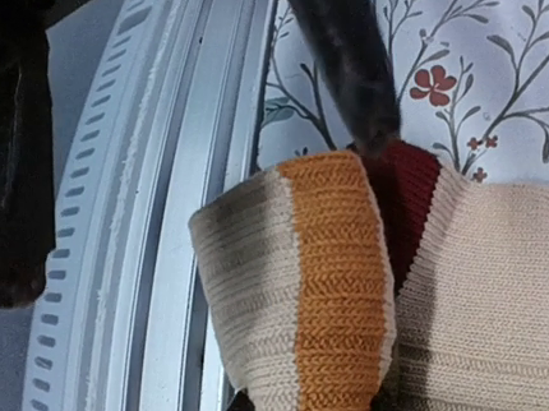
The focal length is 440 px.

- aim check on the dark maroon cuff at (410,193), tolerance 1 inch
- No.
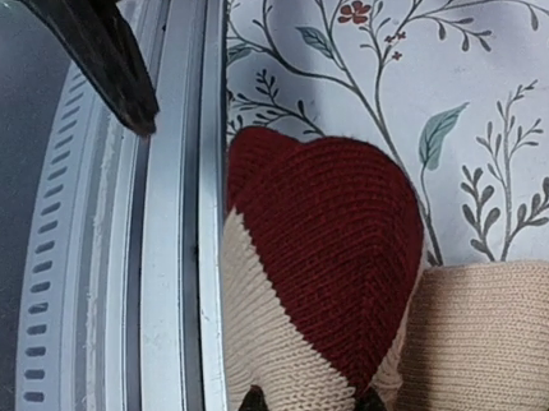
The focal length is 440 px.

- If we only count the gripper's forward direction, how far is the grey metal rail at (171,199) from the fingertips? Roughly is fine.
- Approx. 4 inches.
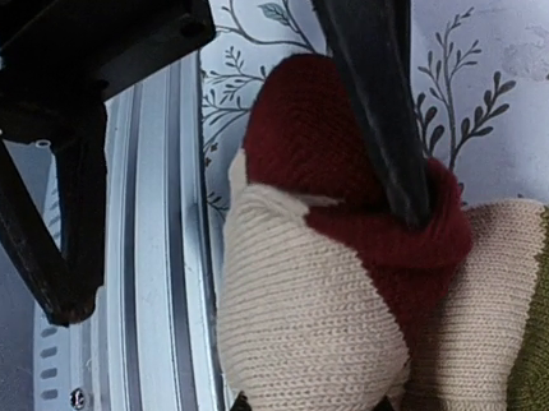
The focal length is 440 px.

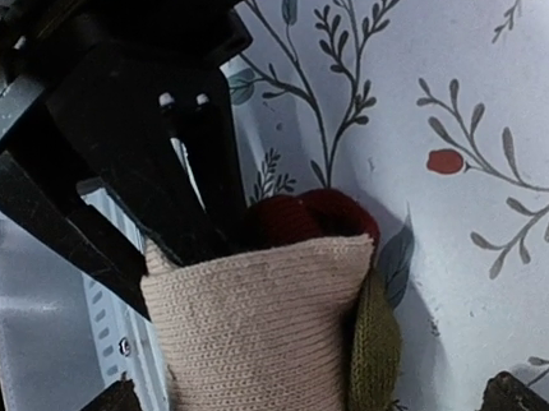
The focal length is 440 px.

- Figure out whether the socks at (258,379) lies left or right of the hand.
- That's left.
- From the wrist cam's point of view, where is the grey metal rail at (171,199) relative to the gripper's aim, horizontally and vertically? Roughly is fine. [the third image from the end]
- Needs 2 inches to the left and 0 inches up to point at the grey metal rail at (171,199).
